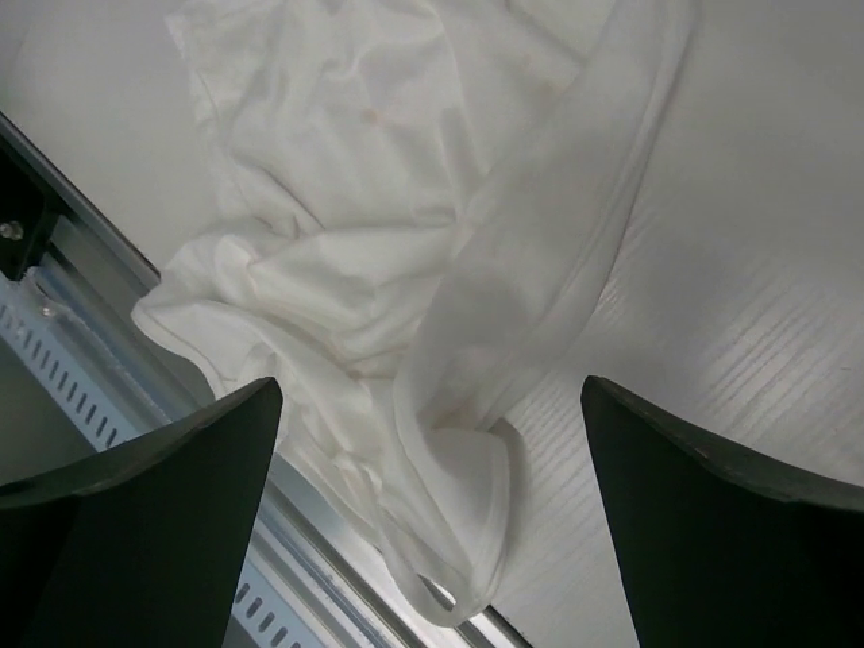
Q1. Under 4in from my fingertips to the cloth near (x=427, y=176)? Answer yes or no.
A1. no

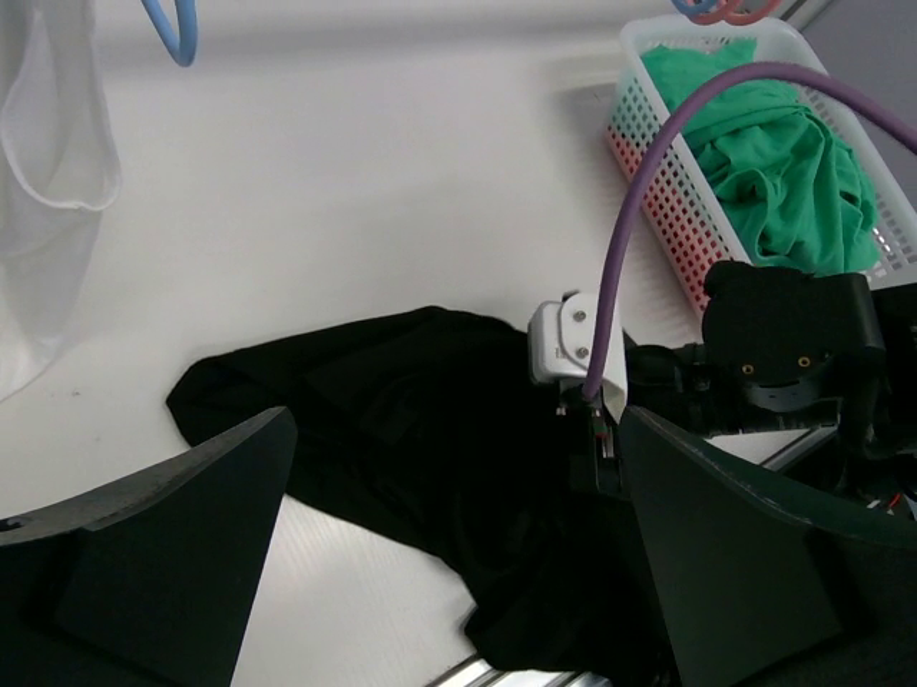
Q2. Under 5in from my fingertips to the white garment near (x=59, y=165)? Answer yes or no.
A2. no

